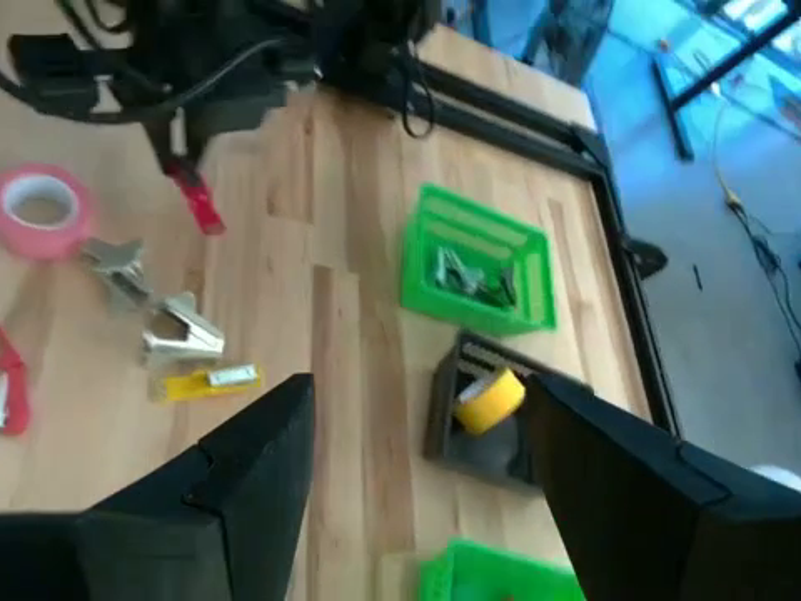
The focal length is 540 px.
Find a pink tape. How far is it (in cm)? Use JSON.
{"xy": [35, 241], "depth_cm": 35.2}
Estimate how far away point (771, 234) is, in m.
2.927
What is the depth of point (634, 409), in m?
0.593
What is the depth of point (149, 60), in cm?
31.9
